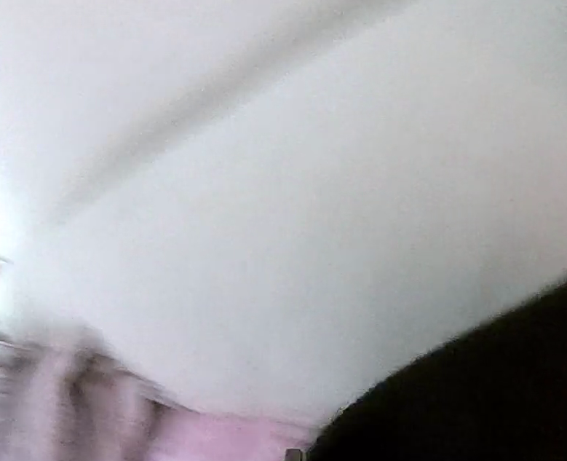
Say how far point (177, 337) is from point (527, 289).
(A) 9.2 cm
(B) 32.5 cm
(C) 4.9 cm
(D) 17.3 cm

B

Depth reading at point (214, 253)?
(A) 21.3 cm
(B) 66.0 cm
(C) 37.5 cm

C

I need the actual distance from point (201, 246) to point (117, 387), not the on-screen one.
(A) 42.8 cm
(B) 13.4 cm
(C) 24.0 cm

A

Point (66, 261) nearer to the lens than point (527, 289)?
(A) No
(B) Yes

A

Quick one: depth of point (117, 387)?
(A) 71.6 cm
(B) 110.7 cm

A

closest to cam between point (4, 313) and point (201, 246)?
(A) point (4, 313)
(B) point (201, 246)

B

